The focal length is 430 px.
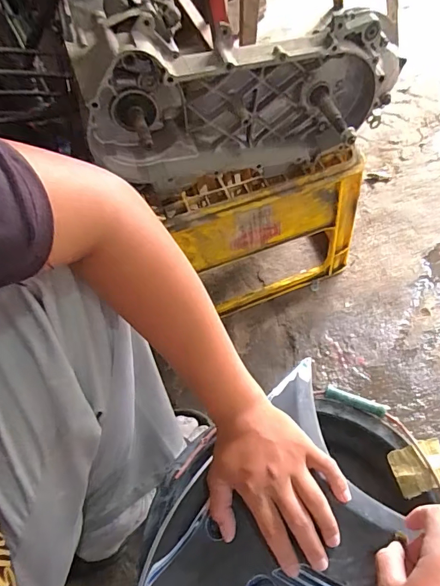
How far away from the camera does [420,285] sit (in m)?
0.860

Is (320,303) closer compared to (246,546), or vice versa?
(246,546)

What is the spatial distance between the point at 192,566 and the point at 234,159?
541 millimetres

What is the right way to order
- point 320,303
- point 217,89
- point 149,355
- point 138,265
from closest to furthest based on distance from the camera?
point 138,265
point 149,355
point 217,89
point 320,303

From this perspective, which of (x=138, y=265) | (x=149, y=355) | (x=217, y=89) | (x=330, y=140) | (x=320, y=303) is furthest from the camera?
(x=320, y=303)

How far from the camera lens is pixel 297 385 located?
0.483m

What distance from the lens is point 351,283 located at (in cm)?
89.0

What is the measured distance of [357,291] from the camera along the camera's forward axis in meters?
0.875

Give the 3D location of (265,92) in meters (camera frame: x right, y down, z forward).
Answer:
(0.074, -0.277, 0.637)

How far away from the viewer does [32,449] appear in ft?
1.294

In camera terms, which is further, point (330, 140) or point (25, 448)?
point (330, 140)

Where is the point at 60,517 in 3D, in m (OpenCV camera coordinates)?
(-0.154, 0.228, 0.429)

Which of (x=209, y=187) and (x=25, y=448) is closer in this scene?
(x=25, y=448)

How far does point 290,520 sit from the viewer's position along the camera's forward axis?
1.145 feet

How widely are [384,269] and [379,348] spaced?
20.1 cm

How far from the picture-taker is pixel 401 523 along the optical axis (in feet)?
1.159

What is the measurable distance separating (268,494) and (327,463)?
0.204ft

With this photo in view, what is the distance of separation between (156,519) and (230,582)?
0.111 m

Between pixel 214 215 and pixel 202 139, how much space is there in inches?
4.35

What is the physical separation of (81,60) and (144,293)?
1.239 ft

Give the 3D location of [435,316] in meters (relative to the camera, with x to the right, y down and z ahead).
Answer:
(0.446, 0.052, 0.810)

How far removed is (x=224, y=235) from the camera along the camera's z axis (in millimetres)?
721

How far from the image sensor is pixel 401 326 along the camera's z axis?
0.811 meters
